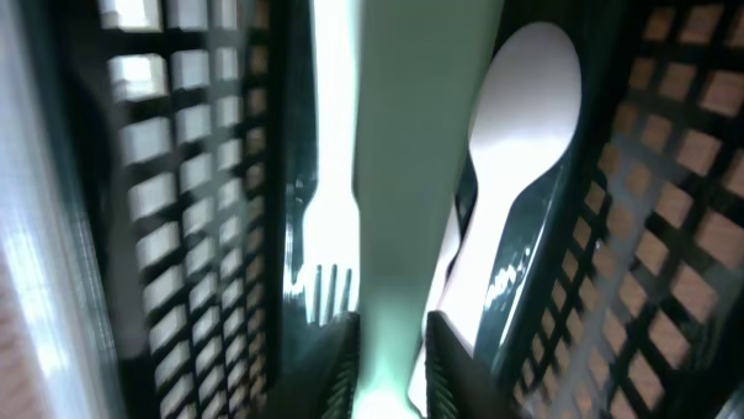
Measured sideways from the fingers, the position of the white plastic spoon at (530, 94) is 1.7 in right.
Measured sideways from the fingers, the position of the fork at (329, 269) is 1.0 in left.
For the arm to point straight at the white plastic spoon at (530, 94), its up/down shift in the gripper's own frame is 1.9 in up.
The along-axis distance from the fingertips to the fork at (329, 269) works out to 2.4 in.
